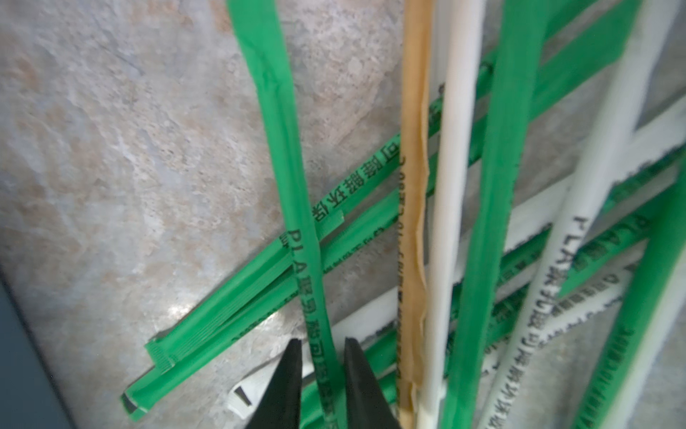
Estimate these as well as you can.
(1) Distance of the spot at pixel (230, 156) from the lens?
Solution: 9.2 centimeters
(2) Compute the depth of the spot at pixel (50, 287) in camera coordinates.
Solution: 10.4 centimeters
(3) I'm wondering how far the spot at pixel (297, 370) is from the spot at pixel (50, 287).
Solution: 11.5 centimeters
